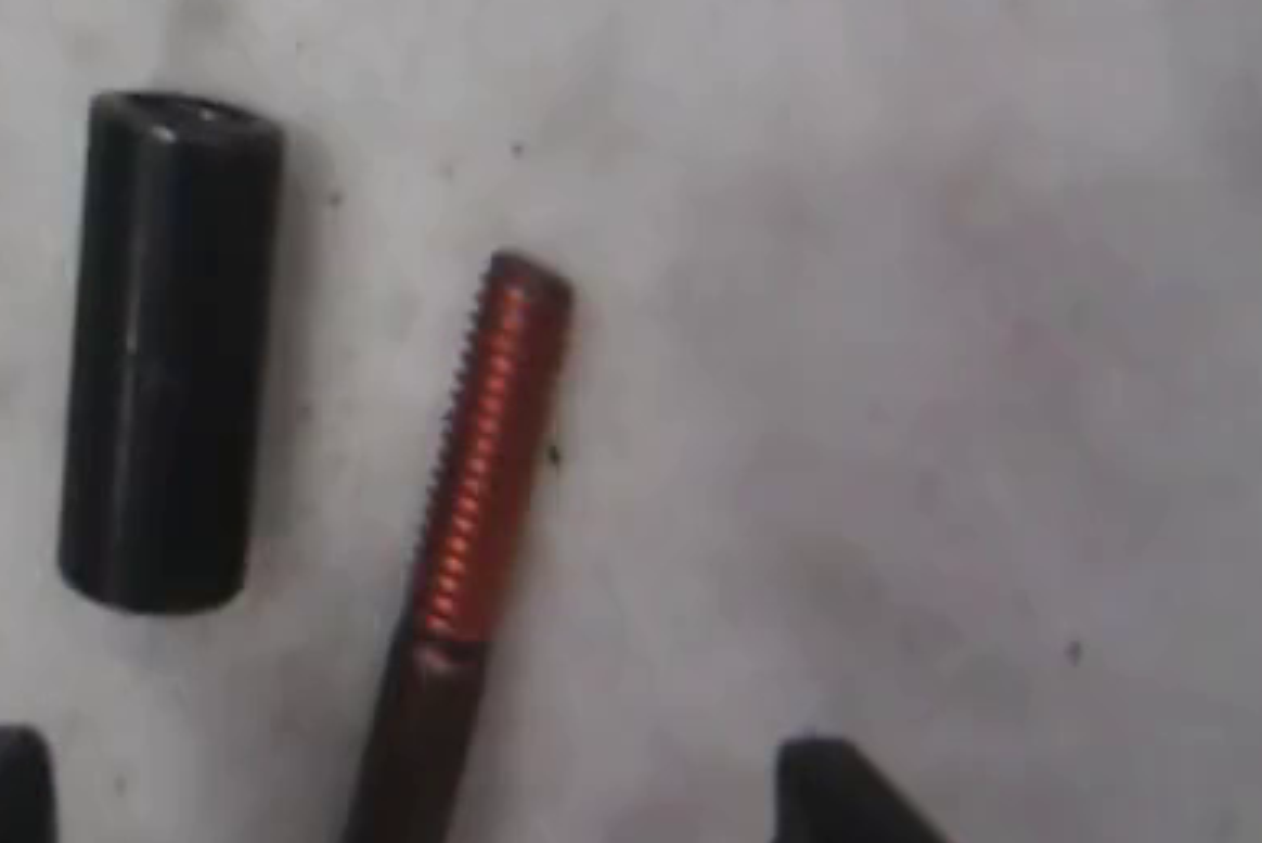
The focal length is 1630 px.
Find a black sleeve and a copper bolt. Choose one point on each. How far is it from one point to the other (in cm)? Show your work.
Black sleeve: at (174, 349), depth ~ 13.0 cm
Copper bolt: at (443, 633), depth ~ 14.4 cm
Offset across the image ~ 3.3 cm
Depth offset = 14.4 - 13.0 = 1.4 cm
Total distance = sqrt(offset across the image**2 + depth offset**2) = sqrt(3.3**2 + 1.4**2) = 3.6 cm
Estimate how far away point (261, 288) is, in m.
0.134
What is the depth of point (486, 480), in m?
0.141
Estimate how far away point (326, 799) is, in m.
0.156
